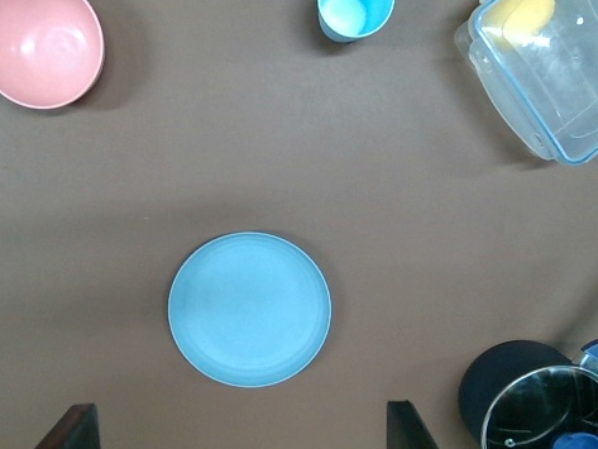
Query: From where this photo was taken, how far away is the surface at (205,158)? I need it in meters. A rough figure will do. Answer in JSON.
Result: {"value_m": 0.59}
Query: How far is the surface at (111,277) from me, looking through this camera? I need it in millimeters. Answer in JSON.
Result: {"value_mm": 604}
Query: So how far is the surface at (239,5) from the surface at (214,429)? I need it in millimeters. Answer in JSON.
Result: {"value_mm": 534}
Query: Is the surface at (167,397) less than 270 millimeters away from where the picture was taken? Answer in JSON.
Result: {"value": false}
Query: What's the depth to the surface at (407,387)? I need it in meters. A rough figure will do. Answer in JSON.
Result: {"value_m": 0.65}
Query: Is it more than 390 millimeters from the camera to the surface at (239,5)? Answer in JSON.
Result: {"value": true}
